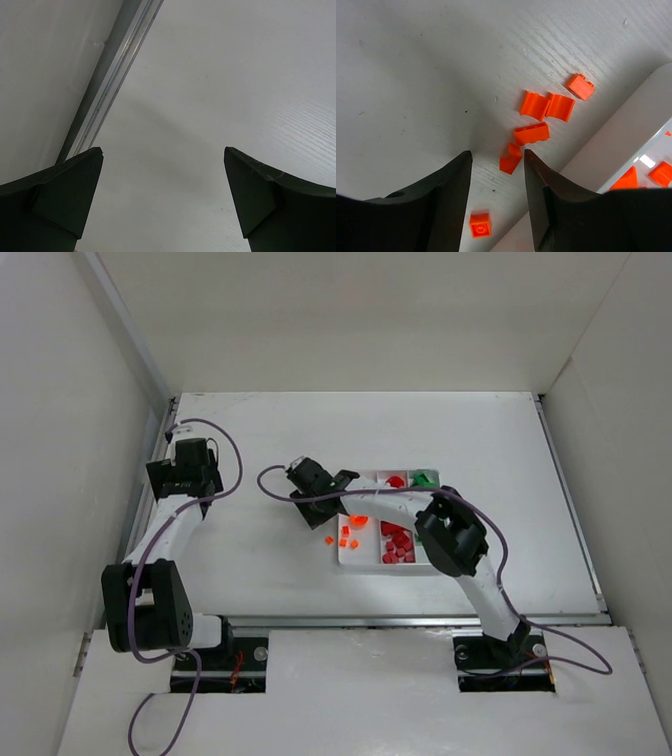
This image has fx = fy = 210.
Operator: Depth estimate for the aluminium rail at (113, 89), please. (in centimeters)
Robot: 32.2 cm
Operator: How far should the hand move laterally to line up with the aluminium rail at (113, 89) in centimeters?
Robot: 8.1 cm to the left
